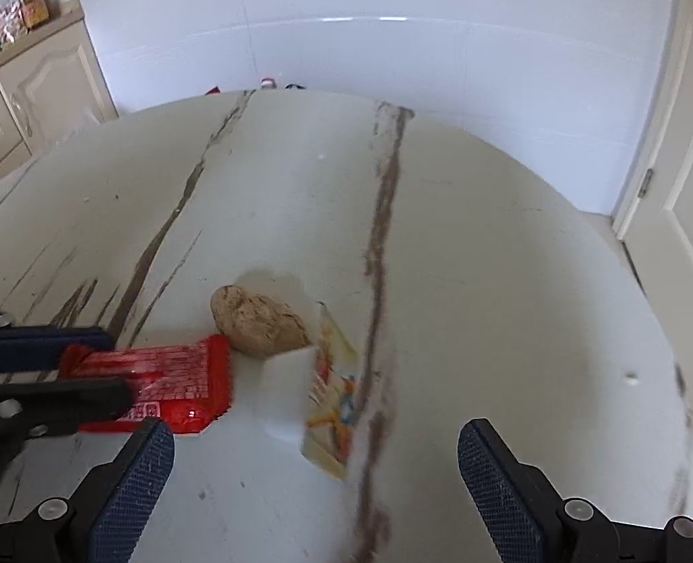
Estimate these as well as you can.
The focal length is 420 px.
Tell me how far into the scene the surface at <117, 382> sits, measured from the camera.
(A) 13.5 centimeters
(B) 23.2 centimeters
A

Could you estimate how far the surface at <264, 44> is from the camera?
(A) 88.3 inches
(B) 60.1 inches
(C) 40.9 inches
C

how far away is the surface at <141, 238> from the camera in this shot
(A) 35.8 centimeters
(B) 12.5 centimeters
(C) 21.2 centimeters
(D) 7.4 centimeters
C

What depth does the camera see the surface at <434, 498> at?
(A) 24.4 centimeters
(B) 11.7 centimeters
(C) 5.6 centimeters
B

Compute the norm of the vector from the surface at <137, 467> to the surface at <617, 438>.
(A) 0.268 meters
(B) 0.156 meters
B

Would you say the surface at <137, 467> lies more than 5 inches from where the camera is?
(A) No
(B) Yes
A

